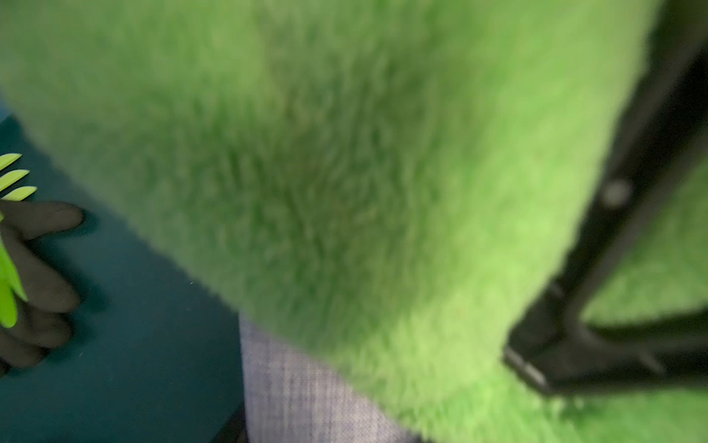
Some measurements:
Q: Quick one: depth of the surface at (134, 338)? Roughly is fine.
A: 22 centimeters
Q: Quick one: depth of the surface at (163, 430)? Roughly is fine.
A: 20 centimeters
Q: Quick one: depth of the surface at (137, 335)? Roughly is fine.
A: 22 centimeters
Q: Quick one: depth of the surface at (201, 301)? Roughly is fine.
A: 22 centimeters
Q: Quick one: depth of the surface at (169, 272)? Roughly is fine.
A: 23 centimeters
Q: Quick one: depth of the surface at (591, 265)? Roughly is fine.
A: 5 centimeters
